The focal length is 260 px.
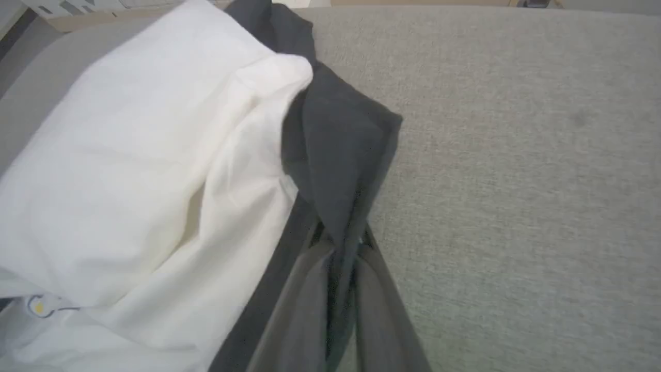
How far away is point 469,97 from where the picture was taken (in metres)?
0.162

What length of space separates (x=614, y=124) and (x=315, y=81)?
7.13 inches

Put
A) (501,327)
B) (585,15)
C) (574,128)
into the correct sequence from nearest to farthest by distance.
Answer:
(501,327) → (574,128) → (585,15)

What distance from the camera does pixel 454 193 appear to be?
0.139m

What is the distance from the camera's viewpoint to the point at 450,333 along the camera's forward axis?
4.55 inches

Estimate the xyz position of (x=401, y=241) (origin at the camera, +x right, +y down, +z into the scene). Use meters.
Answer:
(0.038, 0.030, 0.134)

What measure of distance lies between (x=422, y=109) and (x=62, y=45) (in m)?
0.472

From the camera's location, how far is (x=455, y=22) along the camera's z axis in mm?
195

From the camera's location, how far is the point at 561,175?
134 millimetres

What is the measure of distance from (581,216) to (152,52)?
10.89 inches

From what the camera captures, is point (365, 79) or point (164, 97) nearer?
point (164, 97)

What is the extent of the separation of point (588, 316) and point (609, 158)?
0.086 m

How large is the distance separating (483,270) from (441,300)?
26 mm

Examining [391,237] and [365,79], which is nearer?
[391,237]

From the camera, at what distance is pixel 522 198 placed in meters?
0.133

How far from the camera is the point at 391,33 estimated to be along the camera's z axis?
0.199 m

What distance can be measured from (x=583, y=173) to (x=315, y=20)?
0.222 metres

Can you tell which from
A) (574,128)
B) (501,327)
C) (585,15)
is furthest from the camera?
(585,15)

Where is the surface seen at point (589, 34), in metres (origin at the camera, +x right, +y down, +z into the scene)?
(0.186, -0.108, 0.171)

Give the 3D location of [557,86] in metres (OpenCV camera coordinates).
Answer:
(0.145, -0.063, 0.156)

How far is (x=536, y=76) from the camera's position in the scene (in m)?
0.162

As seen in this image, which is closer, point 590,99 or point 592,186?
point 592,186

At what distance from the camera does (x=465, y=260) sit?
12.6cm
